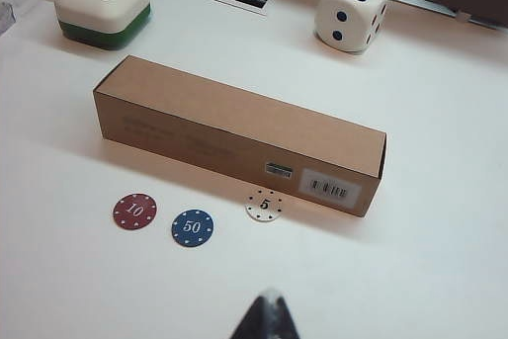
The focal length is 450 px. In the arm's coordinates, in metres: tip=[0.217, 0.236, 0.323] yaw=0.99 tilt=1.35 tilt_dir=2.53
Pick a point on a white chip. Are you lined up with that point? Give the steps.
White chip: at (265, 206)
Where the gripper would land, going straight down: below the image
Offset right in the image ≈ -0.005 m
Offset up in the image ≈ 0.226 m
Image right, in the arm's axes = (cos(yaw), sin(yaw)) = (cos(0.99), sin(0.99)) = (0.549, 0.836)
Image up, in the arm's axes = (-sin(yaw), cos(yaw)) = (-0.836, 0.549)
Move = offset right * image right + offset up * image up = -0.005 * (0.549, 0.836) + 0.226 * (-0.836, 0.549) = (-0.192, 0.120) m
Target = tip + move = (0.217, 0.236) + (-0.192, 0.120) = (0.025, 0.356) m
Length of the move = sqrt((-0.192)^2 + 0.120^2) = 0.226 m
Lined up (within 0.02 m)? 0.226 >= 0.02, so no
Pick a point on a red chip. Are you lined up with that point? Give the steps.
Red chip: at (134, 210)
Where the gripper would land, going straight down: below the image
Offset right in the image ≈ -0.128 m
Offset up in the image ≈ 0.204 m
Image right, in the arm's axes = (cos(yaw), sin(yaw)) = (cos(0.99), sin(0.99)) = (0.549, 0.836)
Image up, in the arm's axes = (-sin(yaw), cos(yaw)) = (-0.836, 0.549)
Move = offset right * image right + offset up * image up = -0.128 * (0.549, 0.836) + 0.204 * (-0.836, 0.549) = (-0.241, 0.005) m
Target = tip + move = (0.217, 0.236) + (-0.241, 0.005) = (-0.024, 0.241) m
Length of the move = sqrt((-0.241)^2 + 0.005^2) = 0.241 m
Lined up (within 0.02 m)? 0.241 >= 0.02, so no
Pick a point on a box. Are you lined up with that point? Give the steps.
Box: at (238, 131)
Where the gripper would land, going straight down: below the image
Offset right in the image ≈ -0.039 m
Offset up in the image ≈ 0.262 m
Image right, in the arm's axes = (cos(yaw), sin(yaw)) = (cos(0.99), sin(0.99)) = (0.549, 0.836)
Image up, in the arm's axes = (-sin(yaw), cos(yaw)) = (-0.836, 0.549)
Move = offset right * image right + offset up * image up = -0.039 * (0.549, 0.836) + 0.262 * (-0.836, 0.549) = (-0.240, 0.111) m
Target = tip + move = (0.217, 0.236) + (-0.240, 0.111) = (-0.023, 0.347) m
Length of the move = sqrt((-0.240)^2 + 0.111^2) = 0.264 m
Lined up (within 0.02 m)? 0.264 >= 0.02, so no
